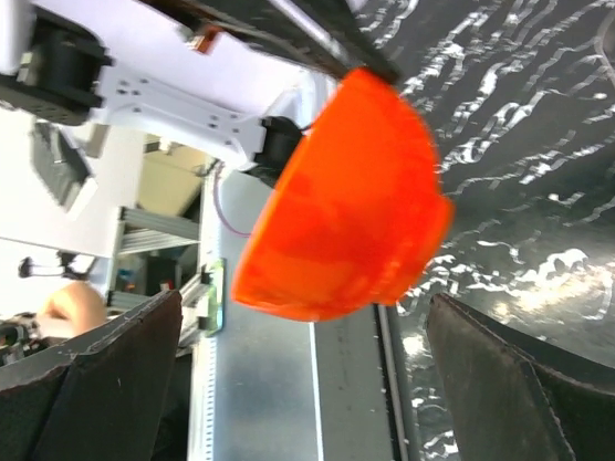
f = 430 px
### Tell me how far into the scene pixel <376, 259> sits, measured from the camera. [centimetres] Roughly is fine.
15 cm

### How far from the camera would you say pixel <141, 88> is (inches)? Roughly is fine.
19 in

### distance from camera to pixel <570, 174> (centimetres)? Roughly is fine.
37 cm

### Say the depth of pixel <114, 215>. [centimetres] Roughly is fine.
239 cm

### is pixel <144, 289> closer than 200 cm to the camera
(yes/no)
No

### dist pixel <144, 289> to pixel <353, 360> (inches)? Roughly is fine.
101 in

